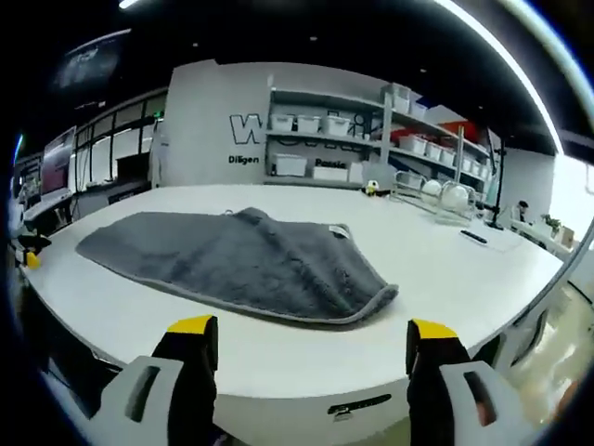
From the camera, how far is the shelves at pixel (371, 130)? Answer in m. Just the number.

2.68

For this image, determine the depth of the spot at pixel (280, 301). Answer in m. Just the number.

0.22

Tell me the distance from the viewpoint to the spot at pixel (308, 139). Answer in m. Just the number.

2.64

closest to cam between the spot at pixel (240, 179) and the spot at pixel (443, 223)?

spot at pixel (443, 223)

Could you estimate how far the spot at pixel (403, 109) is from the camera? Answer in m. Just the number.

2.11

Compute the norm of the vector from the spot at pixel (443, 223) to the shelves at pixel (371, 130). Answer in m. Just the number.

2.58

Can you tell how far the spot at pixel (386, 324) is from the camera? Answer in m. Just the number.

0.19

